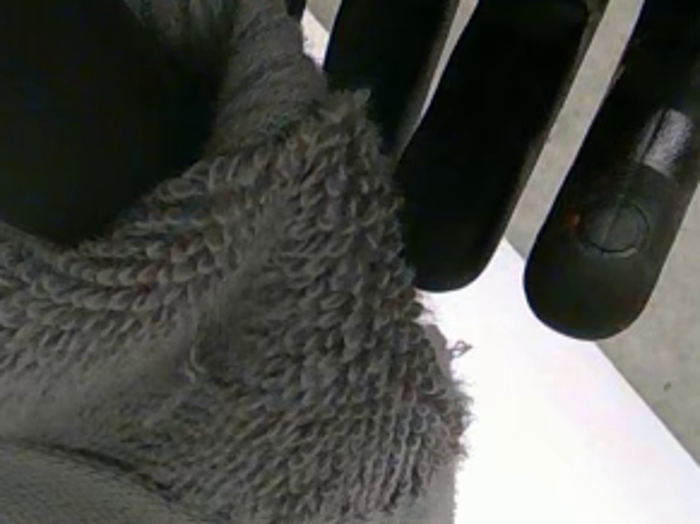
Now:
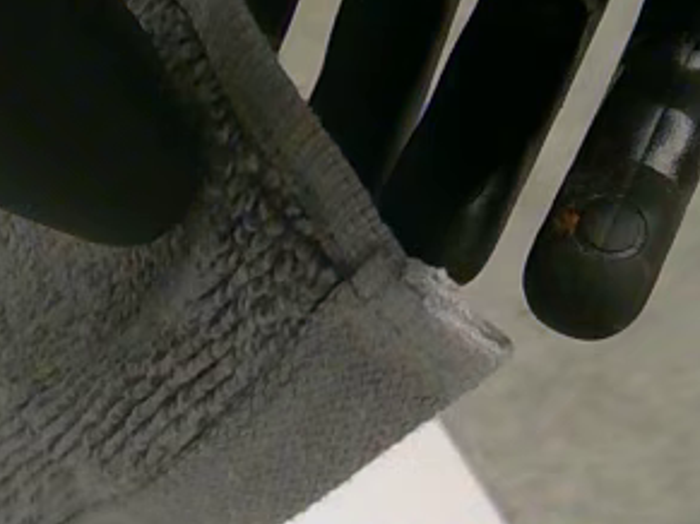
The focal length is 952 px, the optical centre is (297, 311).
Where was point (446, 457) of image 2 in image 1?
out of view
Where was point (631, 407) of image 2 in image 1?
out of view
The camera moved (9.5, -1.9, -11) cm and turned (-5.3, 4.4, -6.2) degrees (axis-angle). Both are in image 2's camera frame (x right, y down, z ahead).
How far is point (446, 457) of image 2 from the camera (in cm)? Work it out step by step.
In image 1: out of view, so can't triangulate
Depth by eye ≈ 74.1 cm
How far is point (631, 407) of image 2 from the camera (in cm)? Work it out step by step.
In image 1: out of view, so can't triangulate
Depth by eye ≈ 71.0 cm
